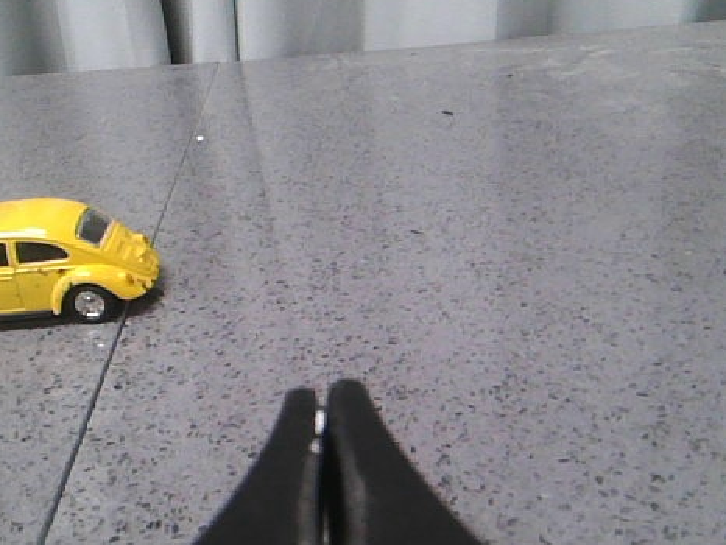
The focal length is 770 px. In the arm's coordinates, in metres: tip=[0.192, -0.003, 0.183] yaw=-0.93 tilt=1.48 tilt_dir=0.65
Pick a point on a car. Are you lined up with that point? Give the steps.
Car: at (21, 268)
Spot straight below the gripper: below the picture
Error right in the picture ≈ -0.124 m
Error up in the picture ≈ 0.167 m
Picture right, in the arm's axes = (cos(yaw), sin(yaw)) = (cos(-0.93), sin(-0.93)) = (0.598, -0.802)
Picture up, in the arm's axes = (-sin(yaw), cos(yaw)) = (0.802, 0.598)
Move = error right × picture right + error up × picture up = -0.124 × (0.598, -0.802) + 0.167 × (0.802, 0.598) = (0.060, 0.199) m
Target = tip + move = (0.192, -0.003) + (0.060, 0.199) = (0.252, 0.196) m
Distance to move = √(0.060² + 0.199²) = 0.208 m
Lined up (within 0.02 m)? 0.208 ≥ 0.02, so no
